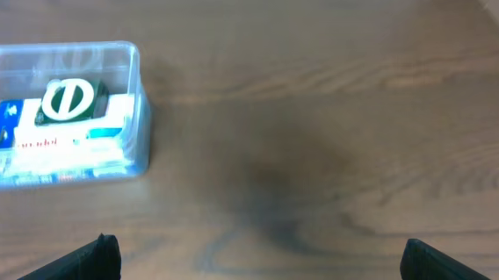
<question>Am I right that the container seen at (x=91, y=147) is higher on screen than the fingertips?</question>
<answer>yes</answer>
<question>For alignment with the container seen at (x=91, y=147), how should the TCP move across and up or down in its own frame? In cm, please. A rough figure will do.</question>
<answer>left by 17, then down by 4</answer>
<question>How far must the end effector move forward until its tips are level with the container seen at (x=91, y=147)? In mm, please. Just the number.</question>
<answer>196</answer>
